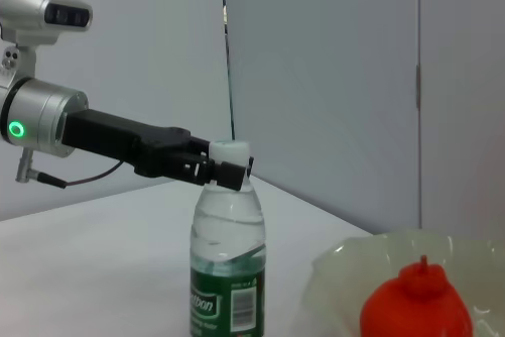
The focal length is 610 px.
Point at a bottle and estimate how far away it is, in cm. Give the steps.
Pixel: (227, 235)
Edge pixels: (191, 255), (265, 255)
Size in the image = 265 - 191 = 74 px
True size ≈ 5.6 cm
Distance from the camera = focal length × true size / size in the image = 610 × 5.6 / 74 = 46.2 cm
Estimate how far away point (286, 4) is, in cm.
84.7
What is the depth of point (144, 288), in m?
0.656
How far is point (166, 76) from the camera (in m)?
0.966
